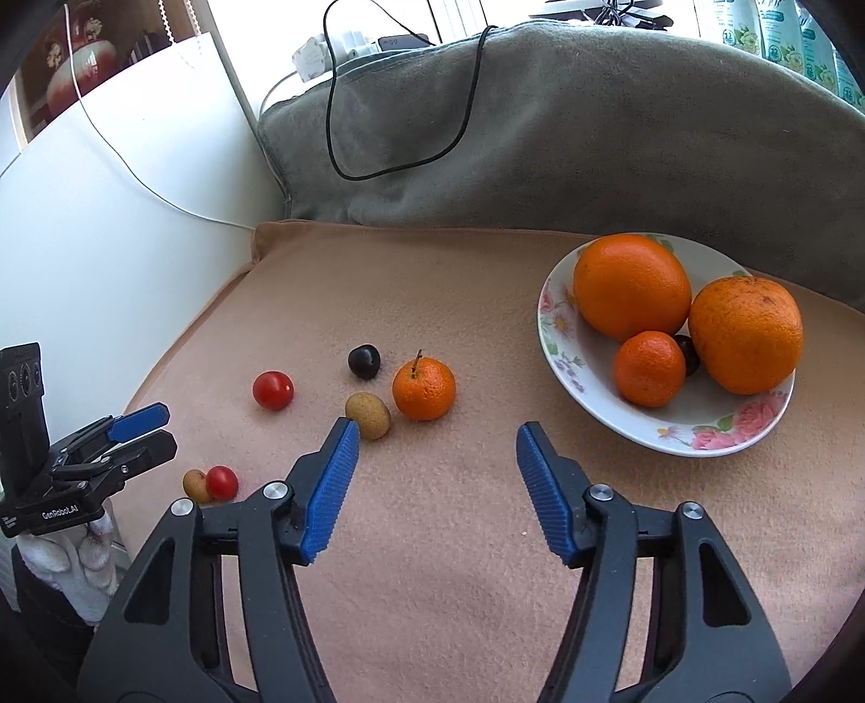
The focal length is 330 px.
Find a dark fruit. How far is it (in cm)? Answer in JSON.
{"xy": [688, 352], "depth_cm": 14.4}
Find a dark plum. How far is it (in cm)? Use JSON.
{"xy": [363, 360], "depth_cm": 22.7}
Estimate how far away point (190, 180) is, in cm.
31.4
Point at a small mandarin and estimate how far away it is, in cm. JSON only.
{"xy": [647, 368], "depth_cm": 13.9}
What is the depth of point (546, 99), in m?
0.175
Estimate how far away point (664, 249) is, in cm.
15.1
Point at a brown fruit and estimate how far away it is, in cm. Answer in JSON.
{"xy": [367, 415], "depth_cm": 18.6}
